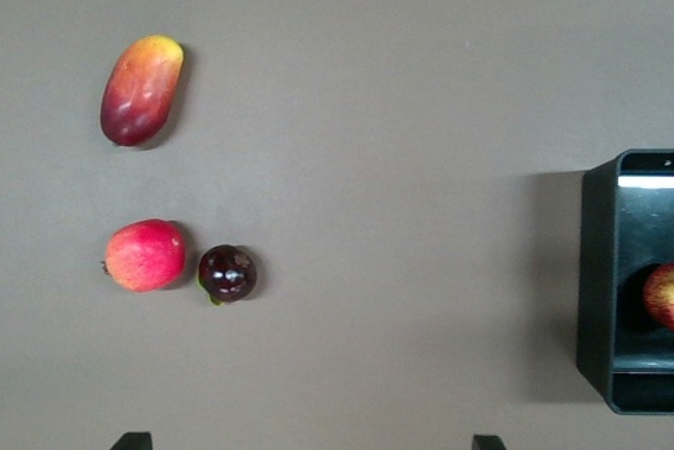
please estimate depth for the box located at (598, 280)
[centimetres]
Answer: That's 52.3 cm.
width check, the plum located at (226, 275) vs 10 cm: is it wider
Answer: No
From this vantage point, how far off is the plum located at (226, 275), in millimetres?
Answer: 550 mm from the camera.
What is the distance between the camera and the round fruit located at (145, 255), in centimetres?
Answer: Roughly 53.9 cm.
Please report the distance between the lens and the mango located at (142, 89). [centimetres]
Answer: It's about 53.9 cm away.
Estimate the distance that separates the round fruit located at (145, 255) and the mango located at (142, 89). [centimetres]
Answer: It's about 16.6 cm.
